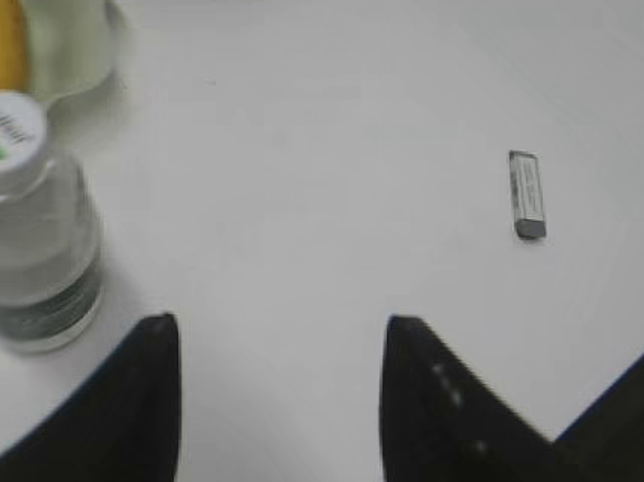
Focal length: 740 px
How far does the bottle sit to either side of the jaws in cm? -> left 9.2 centimeters
